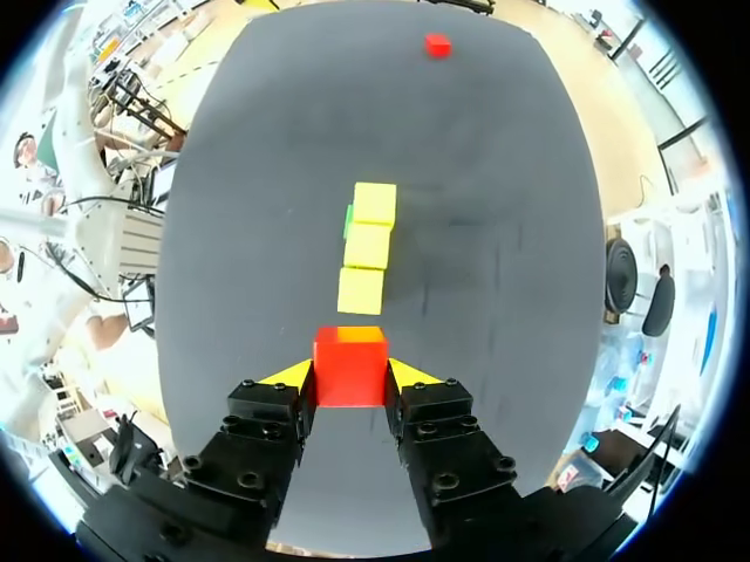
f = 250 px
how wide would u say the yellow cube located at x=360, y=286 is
about 1.2in
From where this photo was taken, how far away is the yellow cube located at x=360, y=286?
about 6.8in
